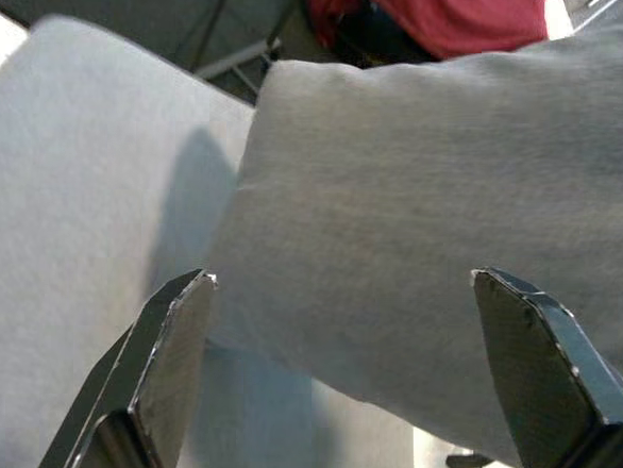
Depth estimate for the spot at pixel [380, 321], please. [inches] Roughly 8 inches.
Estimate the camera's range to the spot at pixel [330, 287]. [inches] About 9 inches from the camera.
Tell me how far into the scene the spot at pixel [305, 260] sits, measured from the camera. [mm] The camera is 238 millimeters from the spot at pixel [305, 260].
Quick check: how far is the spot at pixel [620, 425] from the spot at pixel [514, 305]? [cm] Somewhere around 3 centimeters.
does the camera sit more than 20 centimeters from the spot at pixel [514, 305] Nope.
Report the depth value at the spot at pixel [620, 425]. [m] The depth is 0.06 meters.
